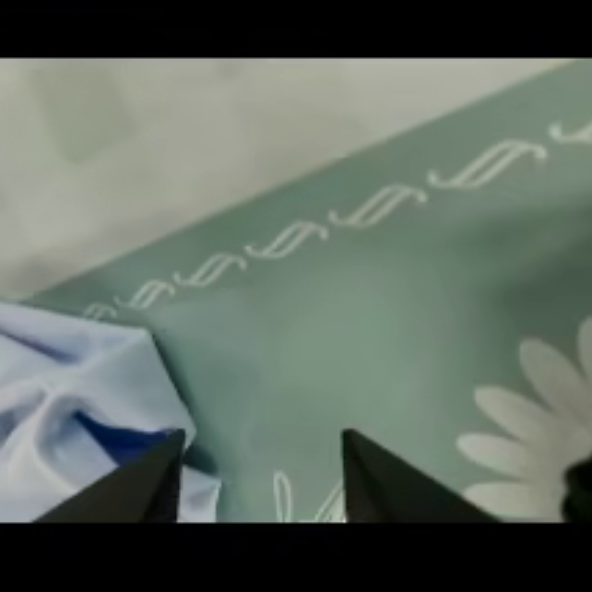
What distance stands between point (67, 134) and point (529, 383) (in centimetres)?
19.5

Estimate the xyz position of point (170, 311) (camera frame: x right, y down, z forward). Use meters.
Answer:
(-0.053, 0.006, 0.262)

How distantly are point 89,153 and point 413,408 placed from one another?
159 millimetres

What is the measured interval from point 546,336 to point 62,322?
0.202 m

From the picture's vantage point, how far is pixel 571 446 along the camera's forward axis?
210mm

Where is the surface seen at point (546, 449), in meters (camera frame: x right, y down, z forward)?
(0.083, 0.051, 0.215)

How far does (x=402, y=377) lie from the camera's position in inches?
8.98

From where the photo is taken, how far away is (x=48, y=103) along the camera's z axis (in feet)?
0.819

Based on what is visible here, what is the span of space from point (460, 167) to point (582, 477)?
0.357 feet

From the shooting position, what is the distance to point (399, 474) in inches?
6.23

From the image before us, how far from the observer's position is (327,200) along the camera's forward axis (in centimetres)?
21.7

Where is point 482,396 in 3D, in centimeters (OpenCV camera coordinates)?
(6.3, 3.4, 21.8)

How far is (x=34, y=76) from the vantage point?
247 millimetres

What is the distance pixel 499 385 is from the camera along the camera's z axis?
21.4 cm

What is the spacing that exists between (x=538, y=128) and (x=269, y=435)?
154mm

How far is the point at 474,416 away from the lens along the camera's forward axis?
0.222 meters

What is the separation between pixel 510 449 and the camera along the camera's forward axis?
221 mm

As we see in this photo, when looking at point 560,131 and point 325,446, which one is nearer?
point 560,131

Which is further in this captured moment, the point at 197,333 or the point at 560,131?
the point at 197,333

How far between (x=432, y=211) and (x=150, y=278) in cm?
11.9
